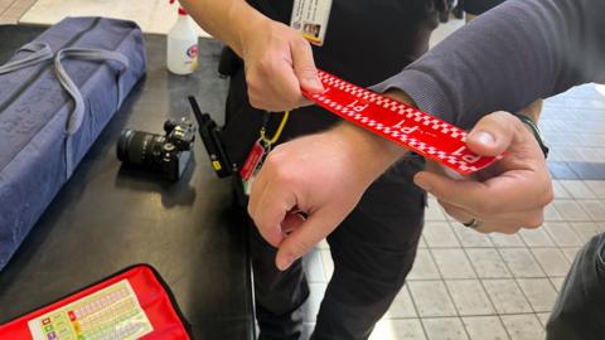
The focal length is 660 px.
How much greater is the camera distance to the camera lens @ (140, 147) than to the spot at (450, 142)? Tell me briefly.
Answer:
Around 460 millimeters deeper.
How much greater is the camera distance to the spot at (39, 68) than to the spot at (536, 169)? Tell me briefly.
Answer:
Around 502 millimeters deeper.
distance camera the spot at (15, 222)
Tell me briefly.
Answer:
About 972 millimeters.
